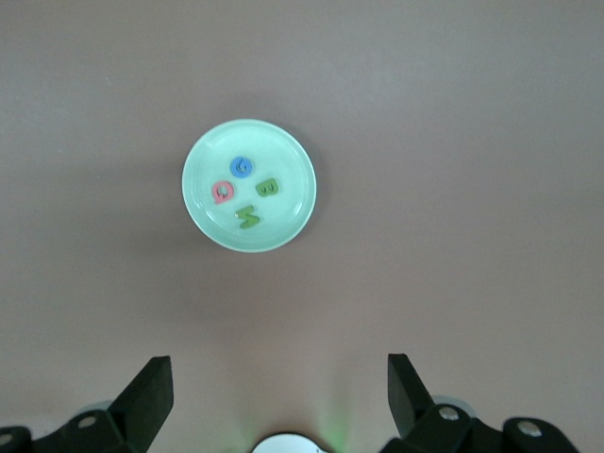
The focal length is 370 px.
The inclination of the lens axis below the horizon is 73 degrees.
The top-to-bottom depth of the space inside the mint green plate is 2.1 cm.
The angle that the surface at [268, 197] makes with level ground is 5 degrees.
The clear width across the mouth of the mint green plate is 18.8 cm.
